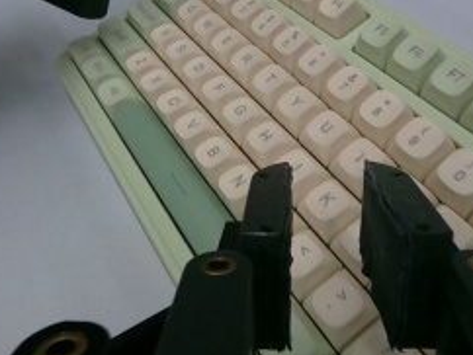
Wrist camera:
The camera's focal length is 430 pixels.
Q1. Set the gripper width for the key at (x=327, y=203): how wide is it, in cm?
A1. 1.6 centimetres

